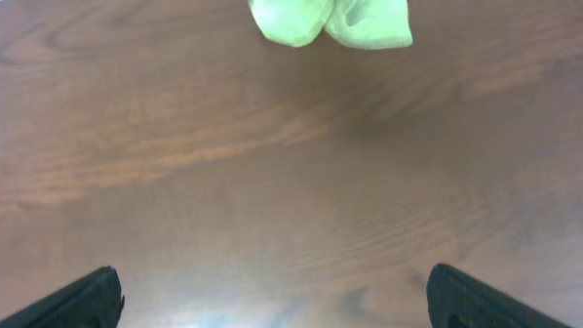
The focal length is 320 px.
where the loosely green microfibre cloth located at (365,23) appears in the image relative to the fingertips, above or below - Above
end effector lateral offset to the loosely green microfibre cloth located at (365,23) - Right: 12 centimetres
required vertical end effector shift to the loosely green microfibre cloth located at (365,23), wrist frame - Up: 8 centimetres
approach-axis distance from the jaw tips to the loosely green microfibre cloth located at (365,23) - 37 centimetres
